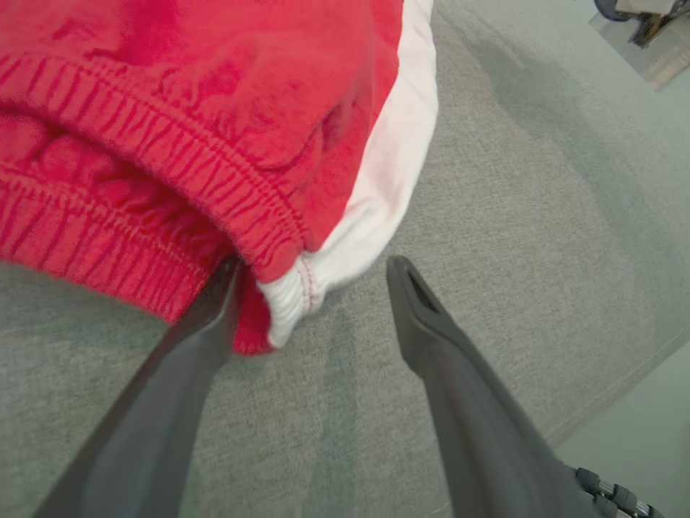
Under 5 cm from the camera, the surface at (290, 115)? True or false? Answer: false
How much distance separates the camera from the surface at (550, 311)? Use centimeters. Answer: Roughly 19.0 cm.
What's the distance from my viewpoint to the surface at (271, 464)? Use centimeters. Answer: 10.6 cm from the camera.
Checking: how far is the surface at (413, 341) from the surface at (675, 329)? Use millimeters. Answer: 271 mm
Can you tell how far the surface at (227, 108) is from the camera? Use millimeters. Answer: I'd say 78 mm.
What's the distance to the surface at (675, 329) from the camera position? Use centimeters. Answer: Depth: 25.7 cm.
